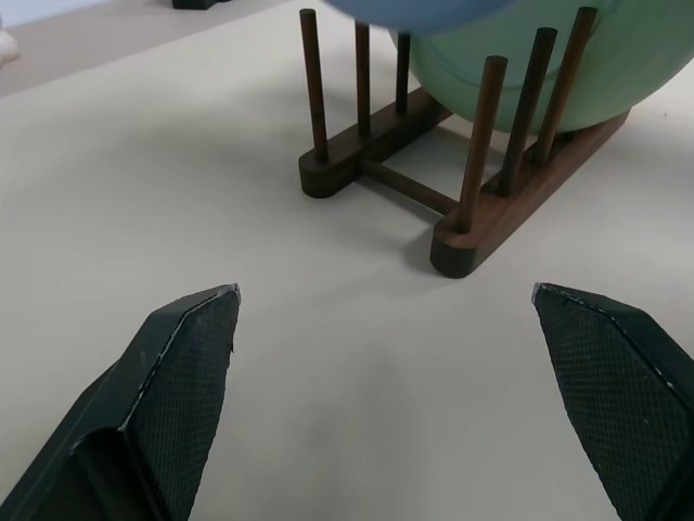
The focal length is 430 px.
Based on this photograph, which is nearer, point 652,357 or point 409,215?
point 652,357

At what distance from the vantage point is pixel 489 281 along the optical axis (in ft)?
0.66

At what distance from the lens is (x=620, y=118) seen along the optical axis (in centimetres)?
28.4

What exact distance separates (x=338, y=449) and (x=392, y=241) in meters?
0.11

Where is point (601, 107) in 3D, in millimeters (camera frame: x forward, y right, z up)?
(212, 127, 77)

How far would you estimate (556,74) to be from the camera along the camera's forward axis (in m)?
0.21

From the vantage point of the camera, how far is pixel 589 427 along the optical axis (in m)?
0.08

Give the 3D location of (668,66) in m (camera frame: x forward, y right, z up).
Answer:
(0.187, 0.142, 0.087)

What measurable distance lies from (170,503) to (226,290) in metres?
0.04

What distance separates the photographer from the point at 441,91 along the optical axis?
0.26 metres

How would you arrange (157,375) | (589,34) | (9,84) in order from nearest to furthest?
(157,375)
(589,34)
(9,84)

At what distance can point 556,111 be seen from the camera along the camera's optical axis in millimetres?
210

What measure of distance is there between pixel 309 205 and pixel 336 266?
0.05 meters

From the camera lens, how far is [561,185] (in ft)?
0.82

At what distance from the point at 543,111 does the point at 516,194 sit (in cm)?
4.7

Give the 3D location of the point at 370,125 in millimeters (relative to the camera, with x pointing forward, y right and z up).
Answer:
(264, 14, 84)

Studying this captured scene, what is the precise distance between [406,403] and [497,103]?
114mm

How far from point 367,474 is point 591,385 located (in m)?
0.08

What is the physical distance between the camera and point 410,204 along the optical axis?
9.55 inches

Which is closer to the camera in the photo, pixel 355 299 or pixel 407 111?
pixel 355 299

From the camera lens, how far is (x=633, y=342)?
6.9 centimetres

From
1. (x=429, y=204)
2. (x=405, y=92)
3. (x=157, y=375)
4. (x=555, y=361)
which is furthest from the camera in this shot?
(x=405, y=92)

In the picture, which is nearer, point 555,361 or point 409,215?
point 555,361
